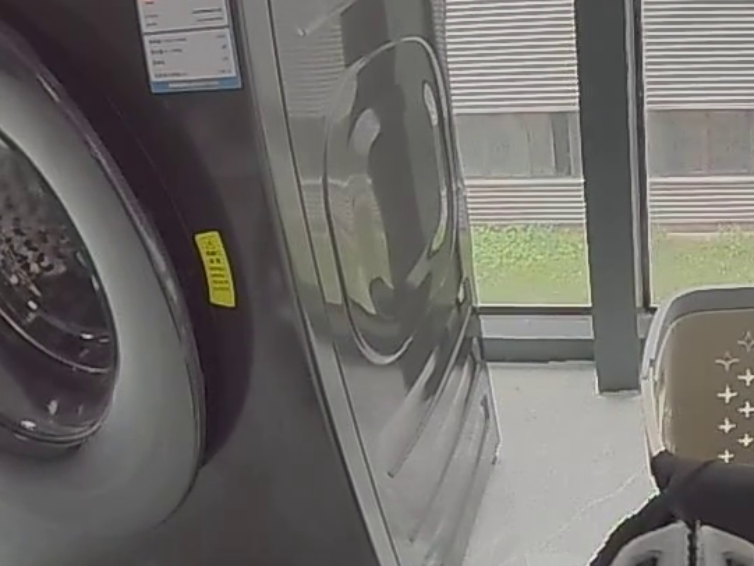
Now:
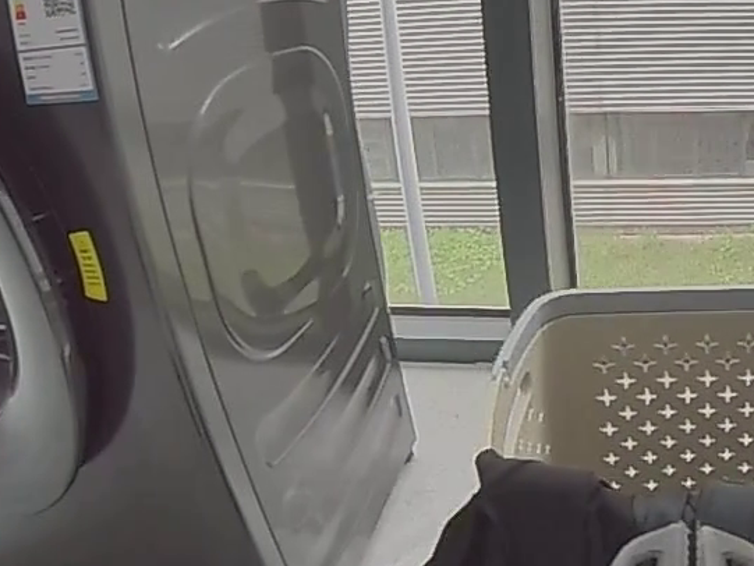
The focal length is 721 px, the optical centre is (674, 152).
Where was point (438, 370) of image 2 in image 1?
[515, 370]
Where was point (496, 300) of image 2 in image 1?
[552, 298]
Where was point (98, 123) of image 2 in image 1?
[236, 113]
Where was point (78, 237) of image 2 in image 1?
[206, 237]
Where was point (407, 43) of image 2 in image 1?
[483, 38]
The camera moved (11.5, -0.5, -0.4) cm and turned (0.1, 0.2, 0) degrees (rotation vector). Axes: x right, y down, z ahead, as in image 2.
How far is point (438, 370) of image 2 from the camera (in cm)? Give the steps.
Same point in image 1: (515, 370)
Lens distortion: too large to triangulate
Estimated depth ≈ 111.2 cm
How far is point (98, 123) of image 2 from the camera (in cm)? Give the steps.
Same point in image 1: (236, 113)
Lens distortion: too large to triangulate
Estimated depth ≈ 39.3 cm
